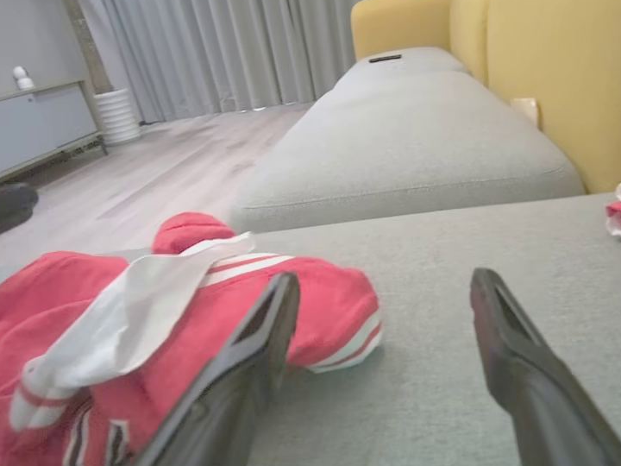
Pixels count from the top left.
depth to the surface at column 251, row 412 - 80 mm
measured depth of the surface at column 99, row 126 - 3137 mm
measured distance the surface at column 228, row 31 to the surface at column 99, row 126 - 1342 mm
